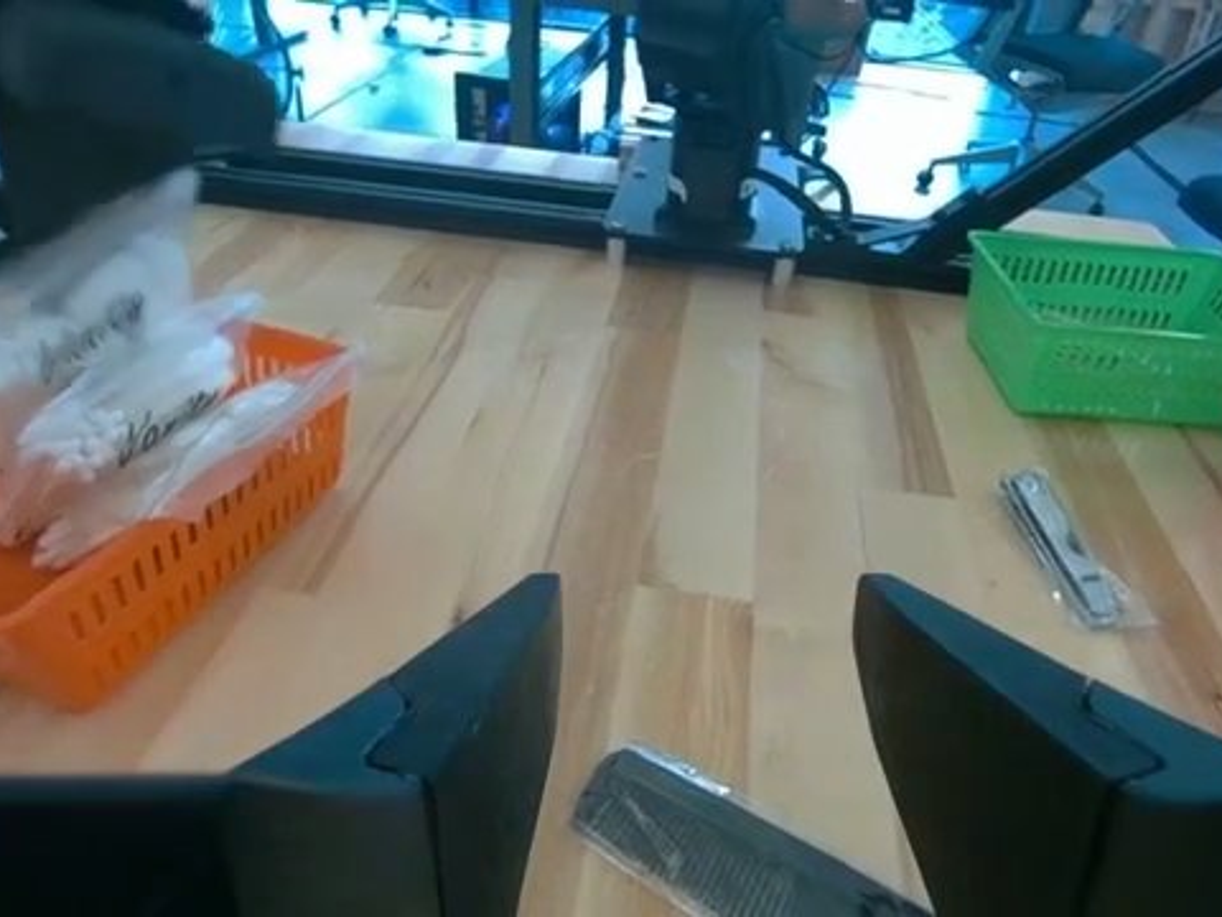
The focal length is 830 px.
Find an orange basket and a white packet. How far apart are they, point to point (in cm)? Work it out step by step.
Orange basket: pixel (44, 627), depth ~ 22.4 cm
White packet: pixel (215, 454), depth ~ 26.4 cm
Difference in the image plane ~ 5.5 cm
Depth difference = 26.4 - 22.4 = 4.0 cm
Distance = sqrt(difference in the image plane**2 + depth difference**2) = sqrt(5.5**2 + 4.0**2) = 6.8 cm
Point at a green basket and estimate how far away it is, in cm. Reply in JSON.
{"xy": [1141, 309], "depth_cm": 48.6}
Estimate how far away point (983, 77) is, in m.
3.31
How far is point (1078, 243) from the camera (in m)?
0.48
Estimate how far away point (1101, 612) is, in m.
0.31
